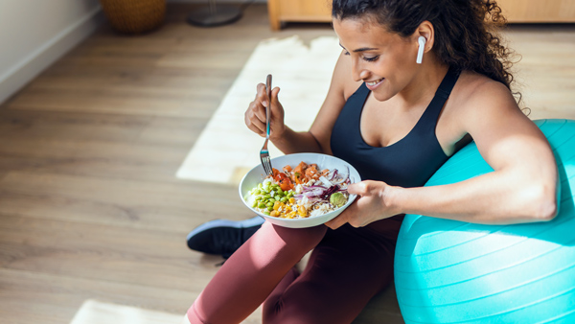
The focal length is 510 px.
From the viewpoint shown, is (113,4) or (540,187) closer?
(540,187)

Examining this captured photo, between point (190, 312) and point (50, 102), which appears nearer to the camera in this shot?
point (190, 312)

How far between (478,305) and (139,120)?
2114 millimetres

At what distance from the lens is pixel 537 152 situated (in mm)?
1042

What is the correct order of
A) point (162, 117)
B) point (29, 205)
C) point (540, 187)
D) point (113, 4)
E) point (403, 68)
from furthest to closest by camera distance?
point (113, 4), point (162, 117), point (29, 205), point (403, 68), point (540, 187)

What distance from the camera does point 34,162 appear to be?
97.3 inches

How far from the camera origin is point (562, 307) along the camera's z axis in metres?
0.98

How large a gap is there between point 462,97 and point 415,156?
19 cm

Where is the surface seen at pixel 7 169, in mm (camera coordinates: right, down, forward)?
(-1328, 34, 2434)

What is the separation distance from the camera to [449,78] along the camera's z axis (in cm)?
128

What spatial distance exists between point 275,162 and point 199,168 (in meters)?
0.93

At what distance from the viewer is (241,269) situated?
4.36 ft

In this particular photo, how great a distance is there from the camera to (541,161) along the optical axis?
103 centimetres

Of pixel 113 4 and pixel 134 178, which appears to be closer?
pixel 134 178

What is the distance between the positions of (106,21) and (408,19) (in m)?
3.35

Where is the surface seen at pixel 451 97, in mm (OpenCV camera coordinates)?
(405, -159, 1266)

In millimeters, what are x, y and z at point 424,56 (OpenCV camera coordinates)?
(333, -259, 1254)

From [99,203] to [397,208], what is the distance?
4.74 ft

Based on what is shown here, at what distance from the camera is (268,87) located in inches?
53.4

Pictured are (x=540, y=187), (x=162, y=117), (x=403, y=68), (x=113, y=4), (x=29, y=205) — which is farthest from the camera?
(x=113, y=4)

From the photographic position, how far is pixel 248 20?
12.4 ft

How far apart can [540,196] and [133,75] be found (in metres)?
2.68

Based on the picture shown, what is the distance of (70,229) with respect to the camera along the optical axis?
206 cm
